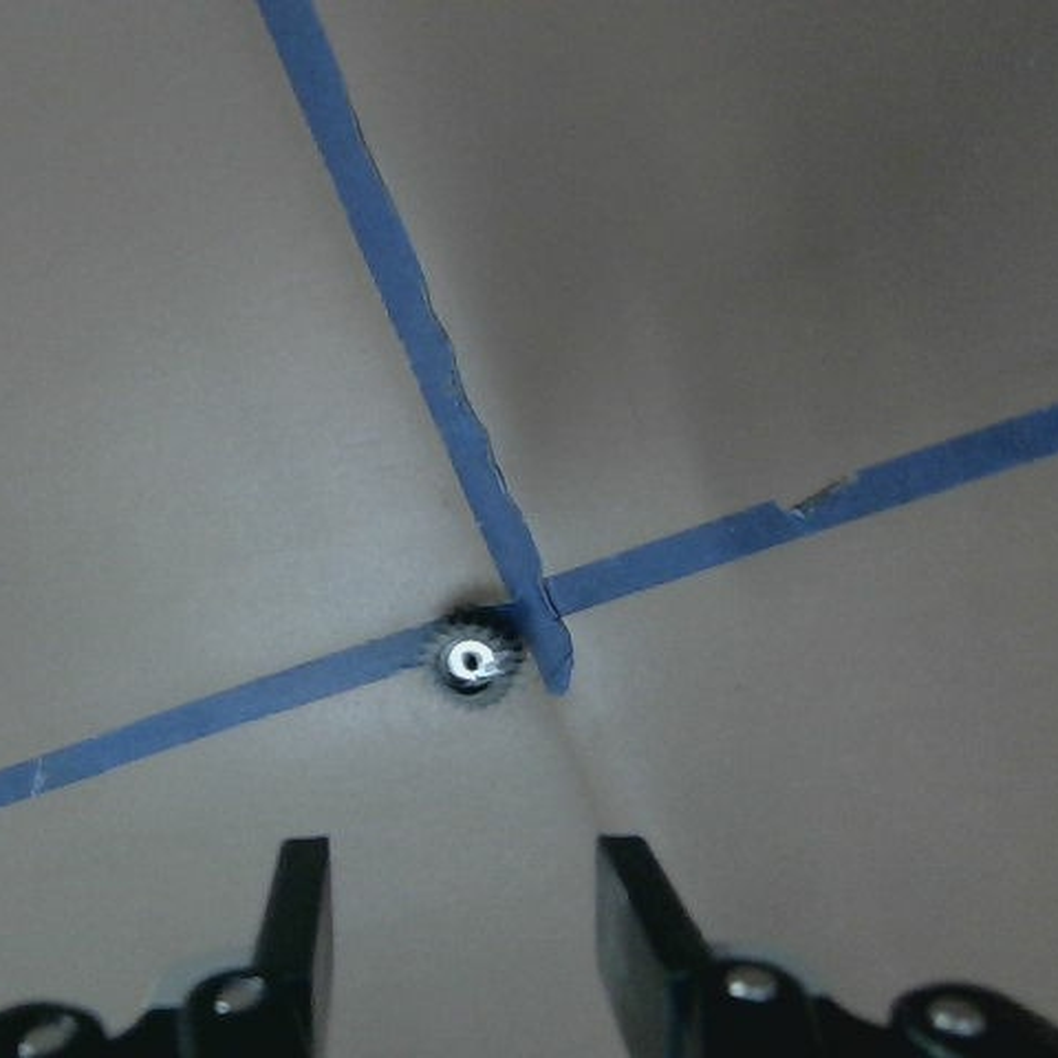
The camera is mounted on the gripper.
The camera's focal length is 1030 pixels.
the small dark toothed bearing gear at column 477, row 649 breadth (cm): 2.1
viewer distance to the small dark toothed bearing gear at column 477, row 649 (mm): 235
